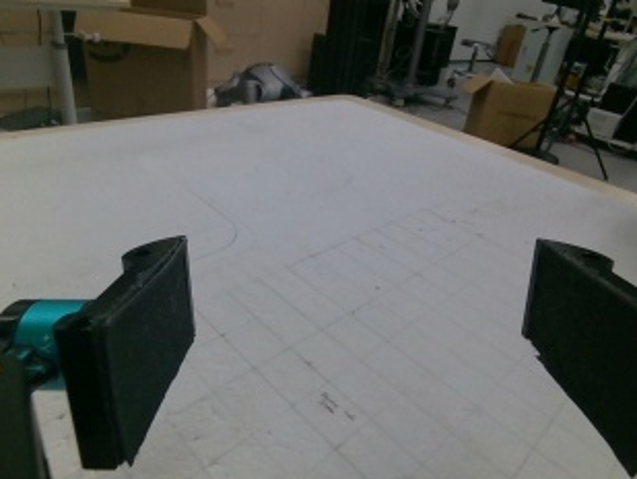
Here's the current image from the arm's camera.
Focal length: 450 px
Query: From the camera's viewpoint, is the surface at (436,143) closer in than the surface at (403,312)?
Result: No
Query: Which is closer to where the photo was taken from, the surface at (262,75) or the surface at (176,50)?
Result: The nearer one is the surface at (176,50).
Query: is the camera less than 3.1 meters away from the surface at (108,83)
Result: Yes
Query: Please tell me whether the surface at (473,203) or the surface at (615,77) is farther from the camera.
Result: Farther: the surface at (615,77)
